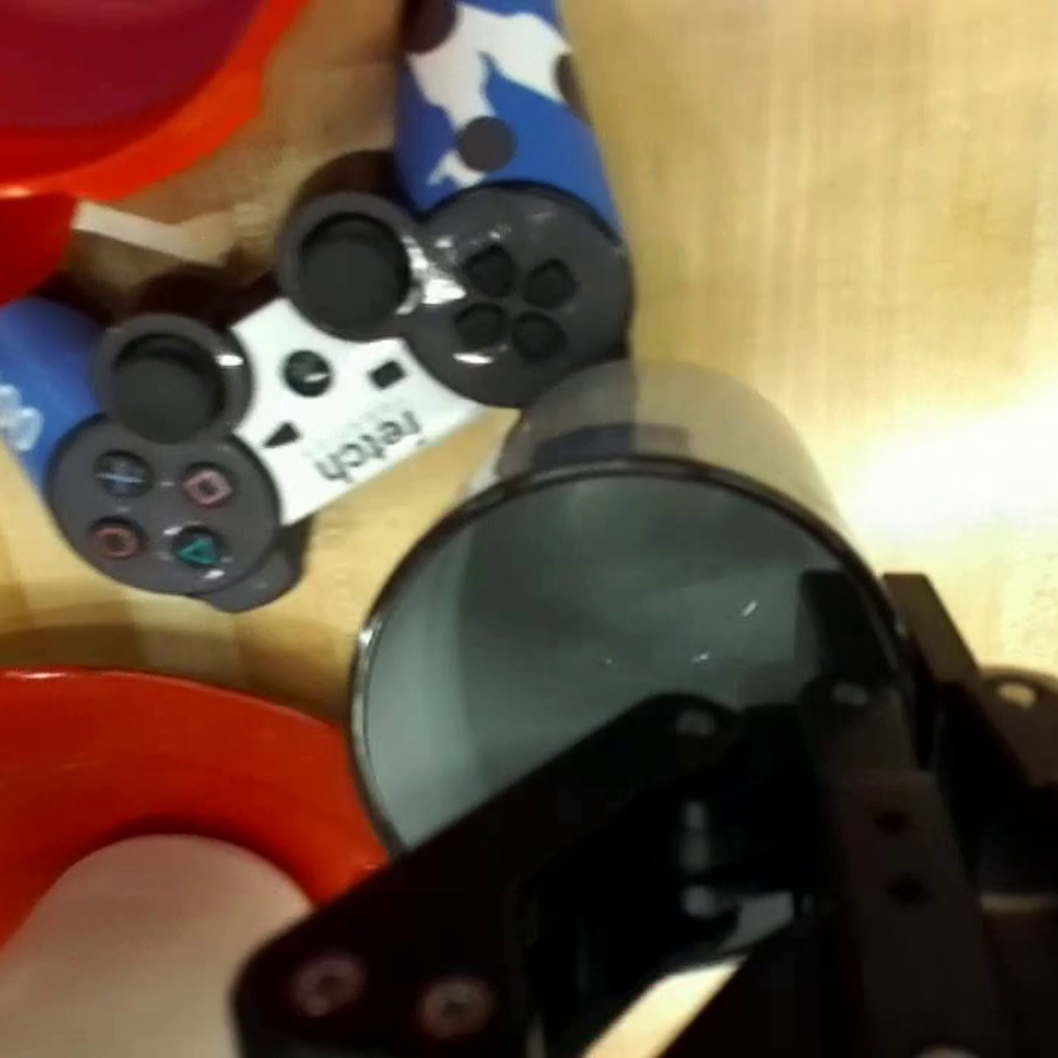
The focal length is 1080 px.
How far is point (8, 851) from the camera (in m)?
0.313
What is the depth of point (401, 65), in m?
0.211
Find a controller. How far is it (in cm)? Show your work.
Pixel: (196, 428)
Endpoints: (47, 508), (590, 128)
Apparent size = √((590 - 47)² + (508 - 128)²) = 663 px
True size ≈ 13.8 cm
Distance from the camera = focal length × true size / apparent size = 1080 × 13.8 / 663 = 22.5 cm
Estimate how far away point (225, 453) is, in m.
0.225
